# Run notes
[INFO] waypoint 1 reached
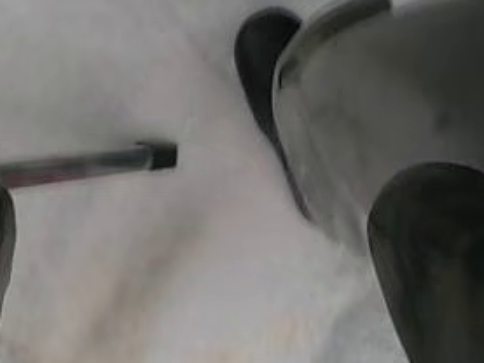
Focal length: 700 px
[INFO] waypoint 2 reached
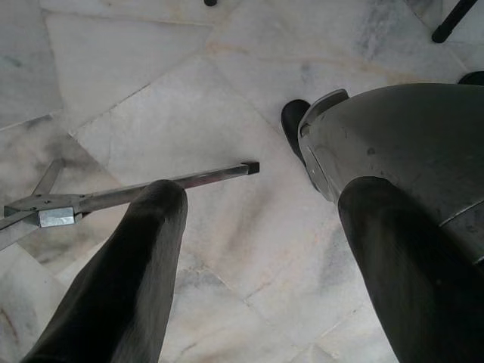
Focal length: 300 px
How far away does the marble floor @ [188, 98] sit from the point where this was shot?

59.8 cm

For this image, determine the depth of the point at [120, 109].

61.3 cm

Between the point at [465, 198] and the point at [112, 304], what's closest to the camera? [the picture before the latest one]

The point at [465, 198]

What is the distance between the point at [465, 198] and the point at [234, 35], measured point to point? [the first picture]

52.3 cm

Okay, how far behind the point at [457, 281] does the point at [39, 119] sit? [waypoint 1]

51.9 cm

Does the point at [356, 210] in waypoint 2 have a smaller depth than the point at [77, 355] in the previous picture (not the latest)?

Yes

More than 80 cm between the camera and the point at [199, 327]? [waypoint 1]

No

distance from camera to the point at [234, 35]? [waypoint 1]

59.7 cm

